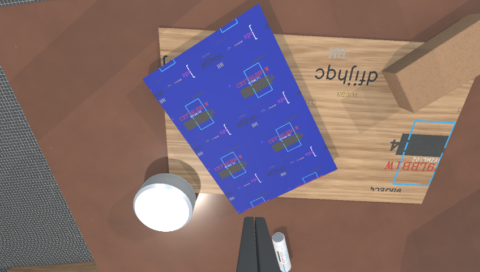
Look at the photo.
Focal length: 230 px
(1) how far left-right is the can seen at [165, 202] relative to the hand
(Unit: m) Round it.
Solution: Laterally, the can seen at [165, 202] lies away from the gripper tips by 0.12 m left.
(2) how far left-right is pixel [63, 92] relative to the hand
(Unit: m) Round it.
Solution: Laterally, pixel [63, 92] lies away from the gripper tips by 0.24 m left.
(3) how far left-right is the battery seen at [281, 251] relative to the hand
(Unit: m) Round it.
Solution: Laterally, the battery seen at [281, 251] lies away from the gripper tips by 0.06 m right.
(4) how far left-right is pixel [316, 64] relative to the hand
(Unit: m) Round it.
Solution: Laterally, pixel [316, 64] lies away from the gripper tips by 0.08 m right.
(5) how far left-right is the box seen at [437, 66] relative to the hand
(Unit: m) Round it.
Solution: Laterally, the box seen at [437, 66] lies away from the gripper tips by 0.21 m right.
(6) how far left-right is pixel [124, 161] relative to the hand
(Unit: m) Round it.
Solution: Laterally, pixel [124, 161] lies away from the gripper tips by 0.18 m left.
